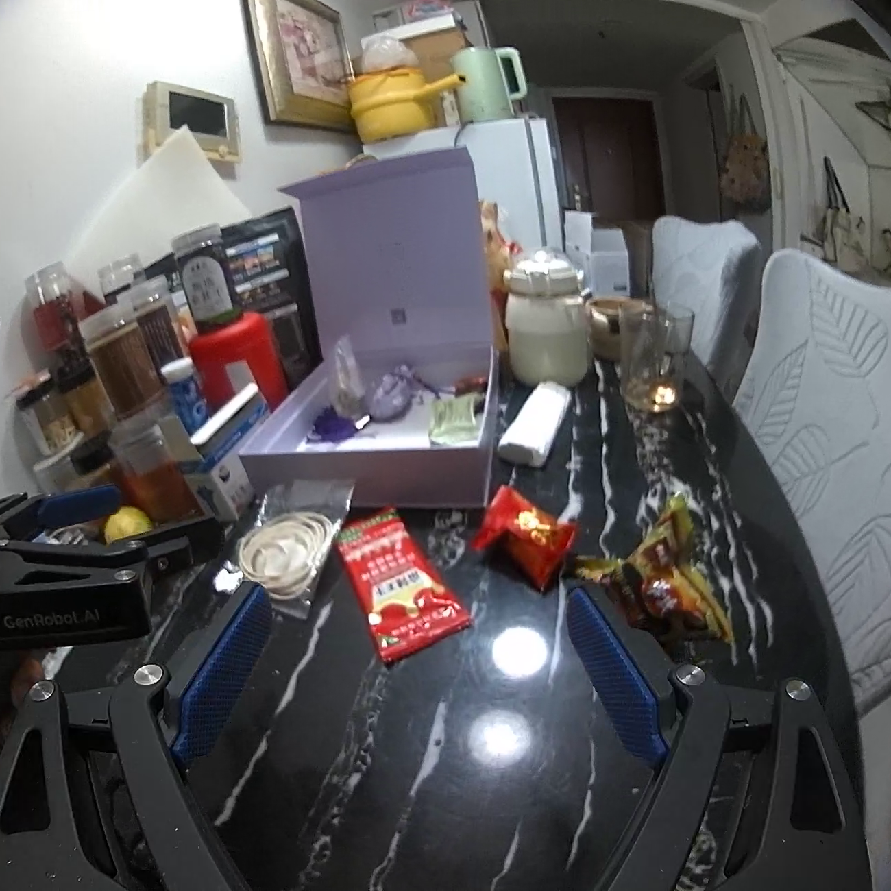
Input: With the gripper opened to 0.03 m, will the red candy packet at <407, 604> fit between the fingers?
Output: no
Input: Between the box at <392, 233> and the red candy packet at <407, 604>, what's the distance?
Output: 0.407 m
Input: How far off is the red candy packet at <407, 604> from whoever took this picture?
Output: 0.263 m
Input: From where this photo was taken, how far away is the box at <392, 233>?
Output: 0.443 m
